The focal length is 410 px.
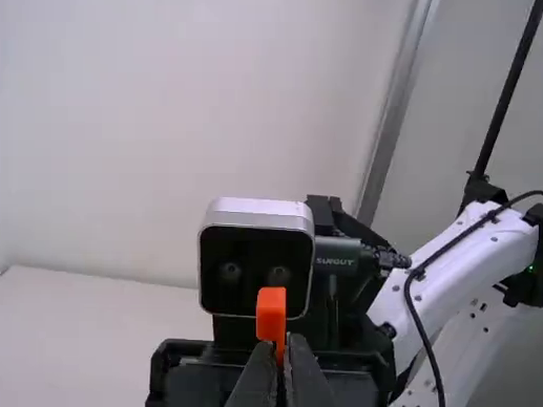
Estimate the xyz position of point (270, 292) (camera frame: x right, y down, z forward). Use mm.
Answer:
(0, 20, 92)

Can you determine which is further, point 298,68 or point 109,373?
point 298,68

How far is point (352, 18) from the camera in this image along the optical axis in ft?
2.77

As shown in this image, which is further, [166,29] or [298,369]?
[166,29]

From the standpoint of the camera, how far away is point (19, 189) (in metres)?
0.91

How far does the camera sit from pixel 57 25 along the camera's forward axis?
81.7cm

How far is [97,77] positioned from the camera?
2.793 ft

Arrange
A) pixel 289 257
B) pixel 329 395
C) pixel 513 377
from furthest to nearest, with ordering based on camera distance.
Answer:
pixel 513 377
pixel 289 257
pixel 329 395

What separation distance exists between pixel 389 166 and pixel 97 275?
0.74 metres

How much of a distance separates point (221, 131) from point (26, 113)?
0.41m

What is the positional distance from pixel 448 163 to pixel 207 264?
2.960ft

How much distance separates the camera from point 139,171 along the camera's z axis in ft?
3.02

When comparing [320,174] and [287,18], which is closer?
[287,18]

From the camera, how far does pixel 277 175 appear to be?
94.1cm

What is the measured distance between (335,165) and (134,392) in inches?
24.04

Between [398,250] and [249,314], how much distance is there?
0.89 m

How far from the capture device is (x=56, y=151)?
2.928 feet

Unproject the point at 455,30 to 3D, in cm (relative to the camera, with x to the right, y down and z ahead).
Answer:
(38.0, -35.7, 84.0)

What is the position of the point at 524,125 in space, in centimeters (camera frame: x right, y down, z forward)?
(57.9, -17.9, 92.2)

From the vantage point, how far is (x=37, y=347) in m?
0.73

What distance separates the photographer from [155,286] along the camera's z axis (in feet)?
3.26

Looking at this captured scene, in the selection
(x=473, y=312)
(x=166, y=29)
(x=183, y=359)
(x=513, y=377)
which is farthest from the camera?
(x=513, y=377)

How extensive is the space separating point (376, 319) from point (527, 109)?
0.83m
